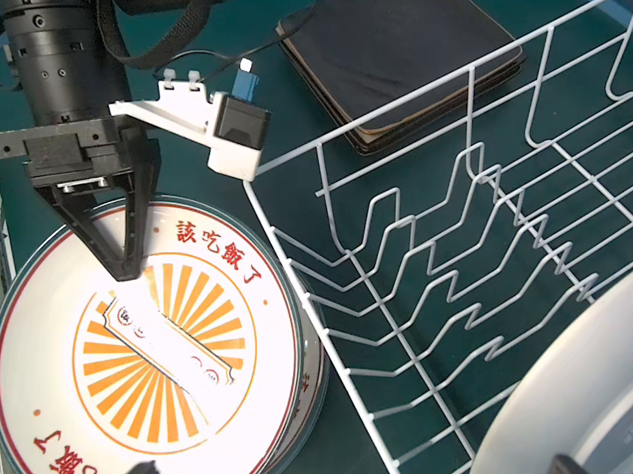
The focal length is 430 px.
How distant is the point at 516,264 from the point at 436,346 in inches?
3.88

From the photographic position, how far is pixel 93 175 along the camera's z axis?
0.248m

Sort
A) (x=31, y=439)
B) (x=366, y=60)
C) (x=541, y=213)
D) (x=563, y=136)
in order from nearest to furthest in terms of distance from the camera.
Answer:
(x=31, y=439), (x=541, y=213), (x=563, y=136), (x=366, y=60)

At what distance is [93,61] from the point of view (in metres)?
0.247

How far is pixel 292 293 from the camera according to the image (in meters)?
0.277

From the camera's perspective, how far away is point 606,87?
45.1cm

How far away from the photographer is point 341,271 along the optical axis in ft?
1.285

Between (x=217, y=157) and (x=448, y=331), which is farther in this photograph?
(x=448, y=331)

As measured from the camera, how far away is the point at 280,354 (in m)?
0.273

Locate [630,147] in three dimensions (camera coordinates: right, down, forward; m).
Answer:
(0.311, -0.082, 0.410)

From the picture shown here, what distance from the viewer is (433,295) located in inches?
14.53

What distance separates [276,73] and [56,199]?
0.339m

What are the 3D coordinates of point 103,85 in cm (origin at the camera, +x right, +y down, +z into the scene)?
(-11.9, -8.0, 25.2)

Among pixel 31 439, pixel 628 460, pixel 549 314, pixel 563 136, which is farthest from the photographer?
pixel 563 136

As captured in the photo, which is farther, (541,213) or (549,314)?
(541,213)

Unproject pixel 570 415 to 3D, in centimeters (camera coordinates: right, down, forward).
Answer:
(11.7, 7.6, 19.1)

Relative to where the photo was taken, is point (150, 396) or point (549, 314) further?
point (549, 314)

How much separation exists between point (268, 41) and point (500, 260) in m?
0.390

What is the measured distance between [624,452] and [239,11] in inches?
24.12

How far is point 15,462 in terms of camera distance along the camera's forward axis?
26.9 cm

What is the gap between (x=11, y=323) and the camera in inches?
11.15

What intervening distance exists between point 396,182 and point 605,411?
275 mm

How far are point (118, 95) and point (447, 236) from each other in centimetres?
28.0
